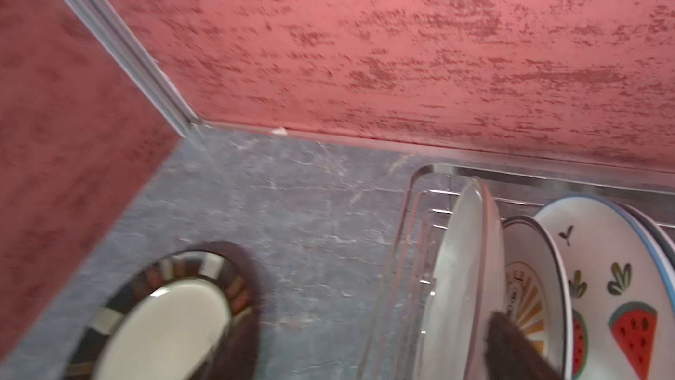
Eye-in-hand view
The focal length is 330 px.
Input: If this photo were printed and then turned round through a half circle, which side would the cream plate at (538, 307) be on, right or left?
Output: Left
Input: Where should a highlight box go to cover the cream plate at (538, 307), right or left?
Output: Right
